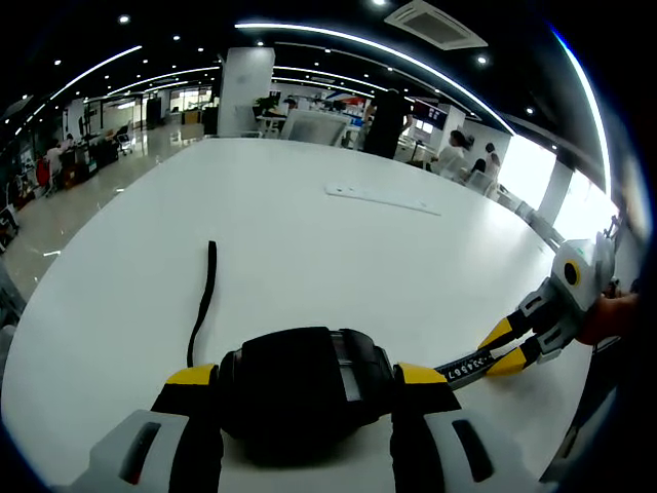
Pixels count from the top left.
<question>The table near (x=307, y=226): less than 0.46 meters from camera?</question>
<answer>Yes</answer>
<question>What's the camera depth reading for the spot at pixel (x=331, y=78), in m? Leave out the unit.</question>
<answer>4.407</answer>
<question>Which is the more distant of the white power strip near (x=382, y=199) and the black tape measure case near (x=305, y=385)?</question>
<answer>white power strip</answer>
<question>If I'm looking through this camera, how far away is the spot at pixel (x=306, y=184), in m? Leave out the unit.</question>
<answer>0.420</answer>
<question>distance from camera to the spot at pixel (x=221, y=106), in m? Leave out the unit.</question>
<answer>3.580</answer>
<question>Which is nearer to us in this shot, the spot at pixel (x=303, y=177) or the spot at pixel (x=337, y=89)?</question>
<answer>spot at pixel (x=303, y=177)</answer>
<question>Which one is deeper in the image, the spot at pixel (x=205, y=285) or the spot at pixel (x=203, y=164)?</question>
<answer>spot at pixel (x=203, y=164)</answer>
